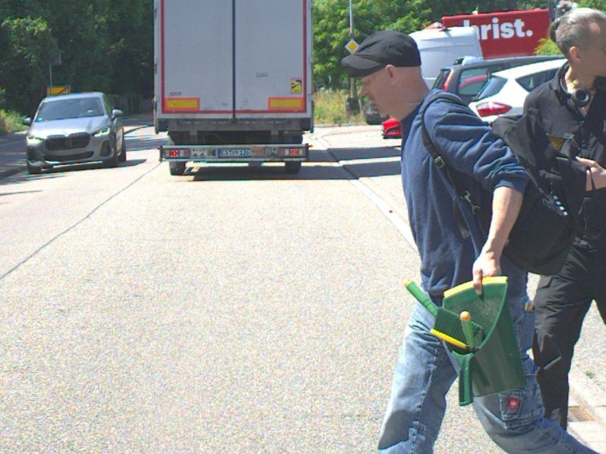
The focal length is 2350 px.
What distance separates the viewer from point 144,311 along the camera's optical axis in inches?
633

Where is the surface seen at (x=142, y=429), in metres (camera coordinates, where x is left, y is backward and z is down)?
(0.73, -10.71, 0.91)

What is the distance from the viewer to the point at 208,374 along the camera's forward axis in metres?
12.7

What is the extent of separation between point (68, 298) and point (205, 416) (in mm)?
6173

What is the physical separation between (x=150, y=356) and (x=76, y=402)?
204 cm

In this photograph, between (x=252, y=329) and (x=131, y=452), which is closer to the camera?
(x=131, y=452)

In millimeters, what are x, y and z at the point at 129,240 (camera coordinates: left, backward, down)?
(1675, -22763, 135)

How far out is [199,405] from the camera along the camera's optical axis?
11.6m

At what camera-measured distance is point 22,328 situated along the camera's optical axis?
1505cm

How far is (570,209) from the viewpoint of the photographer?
720cm

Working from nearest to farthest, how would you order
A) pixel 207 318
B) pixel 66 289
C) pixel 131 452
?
pixel 131 452
pixel 207 318
pixel 66 289

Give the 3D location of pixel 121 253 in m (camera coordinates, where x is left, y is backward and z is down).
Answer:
(1.64, -21.22, 0.24)

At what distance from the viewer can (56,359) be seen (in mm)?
13412

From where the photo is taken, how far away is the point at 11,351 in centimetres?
1384

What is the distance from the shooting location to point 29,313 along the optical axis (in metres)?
15.9

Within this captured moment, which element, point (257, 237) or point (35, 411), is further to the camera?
point (257, 237)

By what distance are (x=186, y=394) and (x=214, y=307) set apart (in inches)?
174

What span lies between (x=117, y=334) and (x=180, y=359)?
138 centimetres

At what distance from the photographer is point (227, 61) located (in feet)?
122

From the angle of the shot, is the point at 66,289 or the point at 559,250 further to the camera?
the point at 66,289

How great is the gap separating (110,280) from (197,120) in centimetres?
1917

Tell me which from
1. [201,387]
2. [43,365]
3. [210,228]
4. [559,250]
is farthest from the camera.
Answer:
[210,228]

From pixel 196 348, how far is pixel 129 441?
11.5ft
